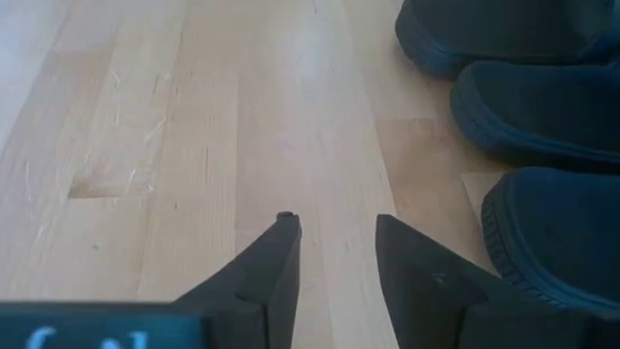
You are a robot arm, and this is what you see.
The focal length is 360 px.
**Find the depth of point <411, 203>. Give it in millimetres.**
approximately 227mm

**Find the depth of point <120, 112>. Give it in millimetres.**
approximately 246mm

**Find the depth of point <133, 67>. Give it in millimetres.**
approximately 272mm

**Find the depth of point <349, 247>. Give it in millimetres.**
approximately 206mm

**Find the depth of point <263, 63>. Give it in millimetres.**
approximately 287mm

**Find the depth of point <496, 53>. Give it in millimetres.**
approximately 268mm

